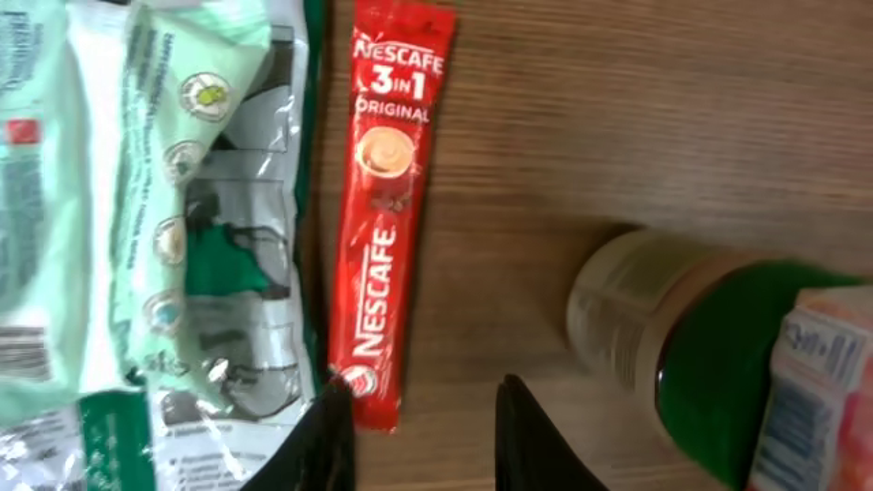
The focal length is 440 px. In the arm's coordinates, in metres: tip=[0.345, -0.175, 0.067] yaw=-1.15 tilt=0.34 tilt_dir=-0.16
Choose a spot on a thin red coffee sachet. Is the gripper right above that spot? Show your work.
Thin red coffee sachet: pixel (389, 205)
Going straight down, the gripper lands at: (399, 307)
Gap right in the image ≈ -0.003 m
Gap up in the image ≈ 0.037 m
Image right, in the arm's axes = (cos(yaw), sin(yaw)) = (cos(-1.15), sin(-1.15)) = (0.408, -0.913)
Image up, in the arm's axes = (-sin(yaw), cos(yaw)) = (0.913, 0.408)
Move = gap right × image right + gap up × image up = -0.003 × (0.408, -0.913) + 0.037 × (0.913, 0.408) = (0.033, 0.018) m
Target = tip + move = (0.345, -0.175) + (0.033, 0.018) = (0.378, -0.157) m
Distance to move = √(0.033² + 0.018²) = 0.038 m
Lined up (within 0.02 m)? 0.038 ≥ 0.02, so no
